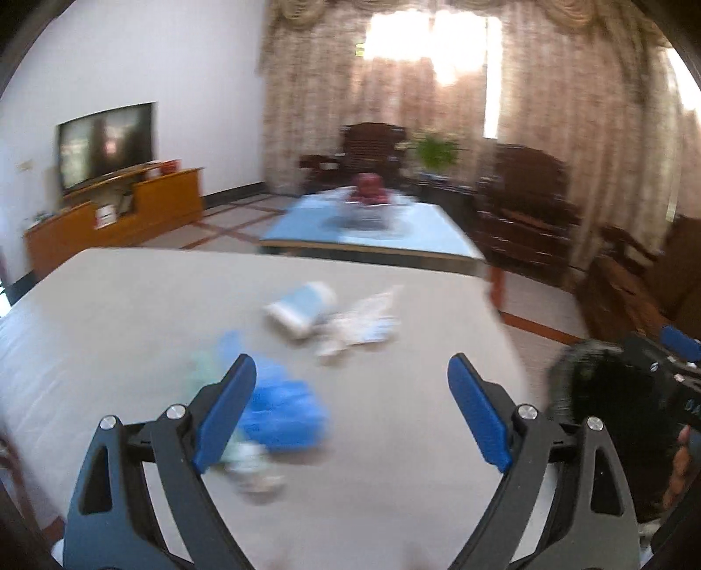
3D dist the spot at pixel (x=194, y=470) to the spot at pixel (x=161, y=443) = 1.3 centimeters
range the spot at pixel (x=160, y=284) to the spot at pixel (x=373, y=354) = 42.8 centimeters
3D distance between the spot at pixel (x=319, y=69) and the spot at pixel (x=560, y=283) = 352.5 centimeters
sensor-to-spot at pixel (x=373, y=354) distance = 31.8 centimeters
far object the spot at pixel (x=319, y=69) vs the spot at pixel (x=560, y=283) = The spot at pixel (x=319, y=69)
